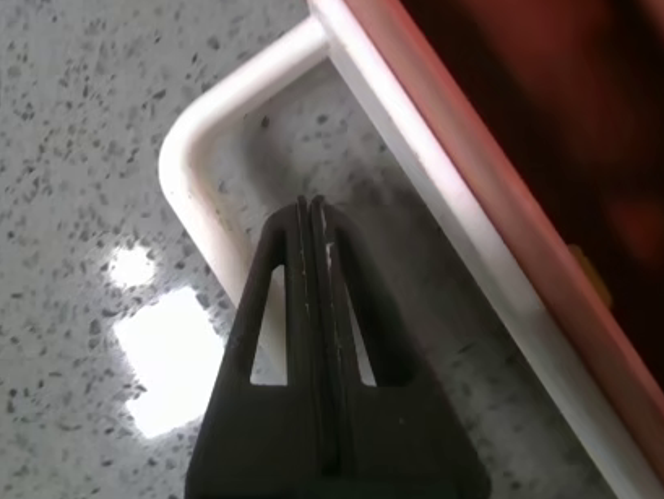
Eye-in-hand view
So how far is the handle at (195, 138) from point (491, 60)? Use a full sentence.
The straight-line distance between the handle at (195, 138) and point (491, 60) is 6.2 cm.
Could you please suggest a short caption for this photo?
Gripper over a white handle
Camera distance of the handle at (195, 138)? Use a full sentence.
From the lens, the handle at (195, 138) is about 9.9 cm away.
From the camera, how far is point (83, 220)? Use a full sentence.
Looking through the camera, point (83, 220) is about 15.9 cm away.
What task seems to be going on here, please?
Possibly grasping a container's handle
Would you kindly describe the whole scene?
A dark gripper with its fingers together points toward a white, rounded handle attached to a red container with a white rim. The surface below is grey and speckled, with bright reflections on the left. The inside of the container is shadowy, with a small yellowish patch visible near the right edge.
